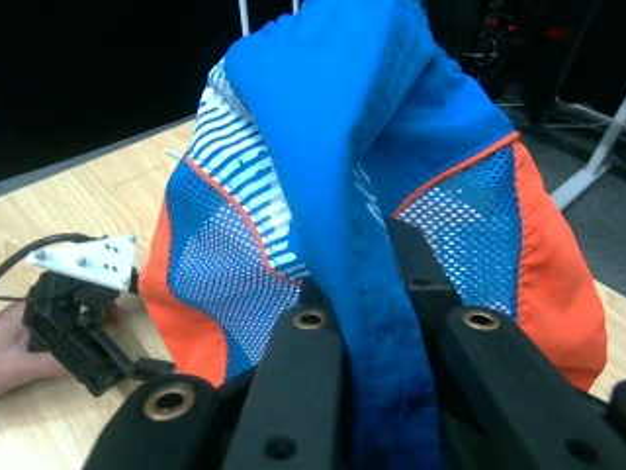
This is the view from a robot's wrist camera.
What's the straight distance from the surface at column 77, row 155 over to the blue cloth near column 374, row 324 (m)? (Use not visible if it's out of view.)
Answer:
1.656 m
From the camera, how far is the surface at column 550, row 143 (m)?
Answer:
1.801 m
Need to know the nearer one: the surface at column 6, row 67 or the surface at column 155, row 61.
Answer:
the surface at column 6, row 67
